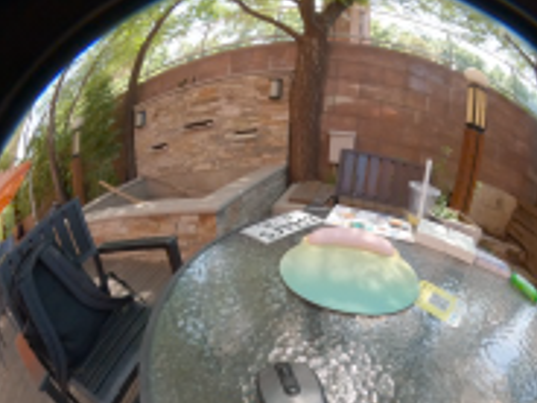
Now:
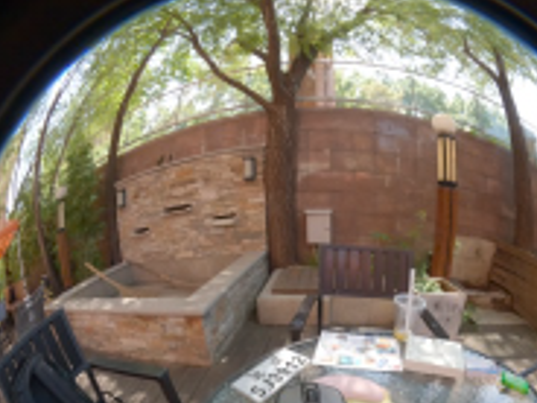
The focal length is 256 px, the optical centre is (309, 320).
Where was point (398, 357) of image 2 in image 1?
[409, 233]
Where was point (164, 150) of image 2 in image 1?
[188, 74]
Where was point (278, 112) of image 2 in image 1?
[309, 42]
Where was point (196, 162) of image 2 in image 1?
[221, 82]
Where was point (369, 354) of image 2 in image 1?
[381, 226]
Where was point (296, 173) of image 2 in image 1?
[323, 97]
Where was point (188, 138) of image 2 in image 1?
[213, 63]
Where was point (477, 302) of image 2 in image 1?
[492, 248]
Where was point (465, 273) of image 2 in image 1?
[484, 218]
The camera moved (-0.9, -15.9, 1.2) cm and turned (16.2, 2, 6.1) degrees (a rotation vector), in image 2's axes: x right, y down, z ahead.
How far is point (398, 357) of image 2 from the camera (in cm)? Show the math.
Match in image 1: (409, 233)
Lens distortion: too large to triangulate
Estimated depth ≈ 59.9 cm
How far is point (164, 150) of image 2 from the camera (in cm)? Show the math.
Match in image 1: (188, 74)
Lens distortion: too large to triangulate
Estimated depth ≈ 270.4 cm
